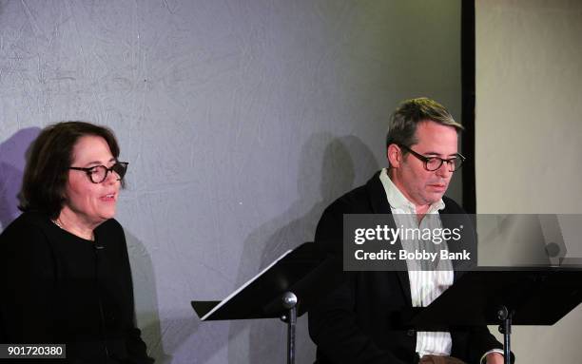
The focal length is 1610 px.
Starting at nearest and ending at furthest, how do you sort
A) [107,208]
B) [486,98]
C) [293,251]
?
[293,251] < [107,208] < [486,98]

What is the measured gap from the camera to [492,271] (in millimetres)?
5547

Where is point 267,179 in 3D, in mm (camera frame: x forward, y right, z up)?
(7738, -112, 14)

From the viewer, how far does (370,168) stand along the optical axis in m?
8.62

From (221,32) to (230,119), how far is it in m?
0.40

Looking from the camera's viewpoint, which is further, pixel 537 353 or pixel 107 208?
pixel 537 353

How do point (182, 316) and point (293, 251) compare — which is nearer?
point (293, 251)

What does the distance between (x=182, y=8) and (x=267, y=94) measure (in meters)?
0.78

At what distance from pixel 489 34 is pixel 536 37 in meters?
0.33

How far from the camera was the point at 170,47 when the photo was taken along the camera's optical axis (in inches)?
279

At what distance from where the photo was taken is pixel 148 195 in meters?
7.00

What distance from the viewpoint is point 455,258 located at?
7.07 meters

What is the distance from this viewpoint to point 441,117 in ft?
22.5

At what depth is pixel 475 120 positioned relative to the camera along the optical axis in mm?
9055

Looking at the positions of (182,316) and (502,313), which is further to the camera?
(182,316)

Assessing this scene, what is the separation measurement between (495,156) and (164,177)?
8.70 ft

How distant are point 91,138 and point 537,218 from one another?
12.5 feet

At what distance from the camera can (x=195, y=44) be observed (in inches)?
285

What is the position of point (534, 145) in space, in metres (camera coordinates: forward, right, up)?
(9.23, 1.40, 0.21)

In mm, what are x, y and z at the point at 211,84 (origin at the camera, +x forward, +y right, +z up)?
(7340, -362, 447)

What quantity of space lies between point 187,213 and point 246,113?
646 millimetres

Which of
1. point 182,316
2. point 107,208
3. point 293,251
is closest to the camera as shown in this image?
point 293,251

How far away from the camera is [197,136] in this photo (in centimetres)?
725
